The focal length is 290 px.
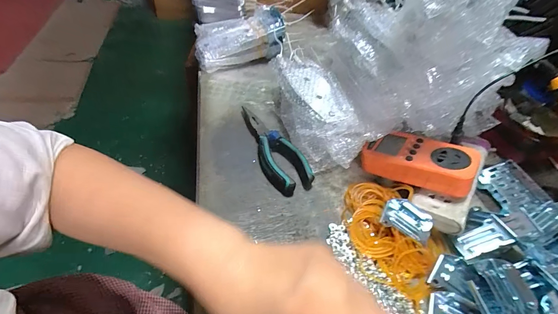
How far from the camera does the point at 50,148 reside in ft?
0.829

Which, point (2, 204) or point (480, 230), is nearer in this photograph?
point (2, 204)

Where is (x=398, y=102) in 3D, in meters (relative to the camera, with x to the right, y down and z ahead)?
(0.146, -0.067, 0.351)

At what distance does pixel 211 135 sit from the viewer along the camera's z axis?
405mm

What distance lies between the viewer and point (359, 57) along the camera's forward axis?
0.367 m

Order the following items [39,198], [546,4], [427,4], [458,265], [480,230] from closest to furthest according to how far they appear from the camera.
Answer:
[39,198] < [427,4] < [458,265] < [480,230] < [546,4]

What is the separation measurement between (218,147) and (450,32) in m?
0.298

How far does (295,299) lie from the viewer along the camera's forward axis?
0.165 metres

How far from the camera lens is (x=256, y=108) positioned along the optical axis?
0.452 m

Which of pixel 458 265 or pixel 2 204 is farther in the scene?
pixel 458 265

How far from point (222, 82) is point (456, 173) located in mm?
361

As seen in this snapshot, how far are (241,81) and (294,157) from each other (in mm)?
185

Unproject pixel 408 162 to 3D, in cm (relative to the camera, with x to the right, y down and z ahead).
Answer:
(15.7, 0.6, 34.8)

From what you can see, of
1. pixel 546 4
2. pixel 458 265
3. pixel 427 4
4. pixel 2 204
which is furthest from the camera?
pixel 546 4

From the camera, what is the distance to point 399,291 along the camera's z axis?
0.288m

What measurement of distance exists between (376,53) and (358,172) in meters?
0.153

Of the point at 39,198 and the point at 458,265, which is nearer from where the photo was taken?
the point at 39,198

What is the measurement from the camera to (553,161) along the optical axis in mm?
446

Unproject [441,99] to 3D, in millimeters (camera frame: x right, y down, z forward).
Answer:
(202, -71, 358)

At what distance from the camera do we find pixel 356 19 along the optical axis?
37.7 cm

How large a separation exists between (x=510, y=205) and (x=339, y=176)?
22.3 centimetres

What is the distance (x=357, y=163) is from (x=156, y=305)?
366 mm

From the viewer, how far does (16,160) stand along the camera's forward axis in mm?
217
